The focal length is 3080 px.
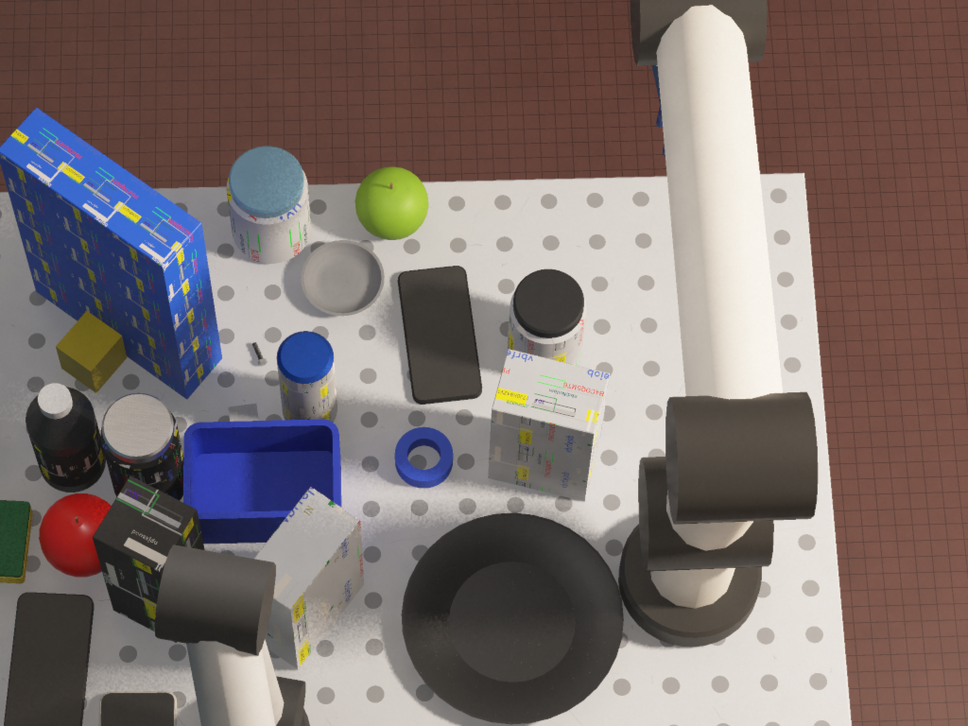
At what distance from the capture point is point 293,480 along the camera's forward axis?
2935 millimetres

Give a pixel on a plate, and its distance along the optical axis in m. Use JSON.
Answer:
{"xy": [512, 618], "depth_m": 2.884}

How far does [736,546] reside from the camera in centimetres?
269.6

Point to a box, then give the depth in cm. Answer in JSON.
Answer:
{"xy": [112, 250], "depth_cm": 274.7}

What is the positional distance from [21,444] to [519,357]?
50.4 centimetres

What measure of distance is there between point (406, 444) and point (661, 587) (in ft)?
0.934

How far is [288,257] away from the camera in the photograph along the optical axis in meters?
3.019

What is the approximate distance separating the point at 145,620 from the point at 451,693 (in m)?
0.292

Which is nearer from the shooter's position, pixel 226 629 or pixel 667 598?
pixel 226 629

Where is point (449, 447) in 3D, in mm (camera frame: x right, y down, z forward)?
(-33, 81, 2934)

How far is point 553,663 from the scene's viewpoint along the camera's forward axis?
2.867 meters

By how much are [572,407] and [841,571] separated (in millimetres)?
922

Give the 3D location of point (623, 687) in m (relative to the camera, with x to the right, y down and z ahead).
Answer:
(0.130, 0.302, 2.863)

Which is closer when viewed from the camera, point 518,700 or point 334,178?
point 518,700

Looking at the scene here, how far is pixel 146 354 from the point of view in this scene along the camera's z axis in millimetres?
2939

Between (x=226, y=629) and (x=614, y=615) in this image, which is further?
(x=614, y=615)

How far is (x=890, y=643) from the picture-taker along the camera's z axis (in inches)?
141.09

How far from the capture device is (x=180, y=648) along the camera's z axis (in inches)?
113.03

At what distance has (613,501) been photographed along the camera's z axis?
115.60 inches
